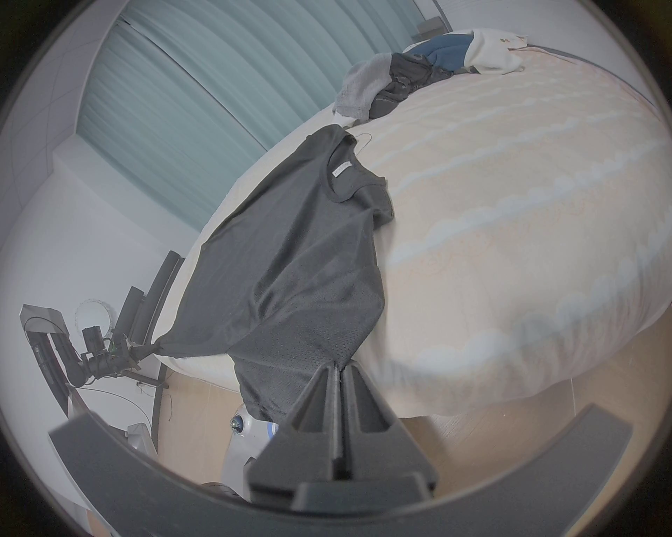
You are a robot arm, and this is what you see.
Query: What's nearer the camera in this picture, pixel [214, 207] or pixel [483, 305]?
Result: Pixel [483, 305] is closest.
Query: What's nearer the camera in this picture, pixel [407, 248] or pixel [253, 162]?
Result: Pixel [407, 248] is closest.
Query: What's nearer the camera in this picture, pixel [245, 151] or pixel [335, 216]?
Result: Pixel [335, 216] is closest.
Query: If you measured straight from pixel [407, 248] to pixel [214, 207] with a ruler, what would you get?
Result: About 248.4 cm apart.
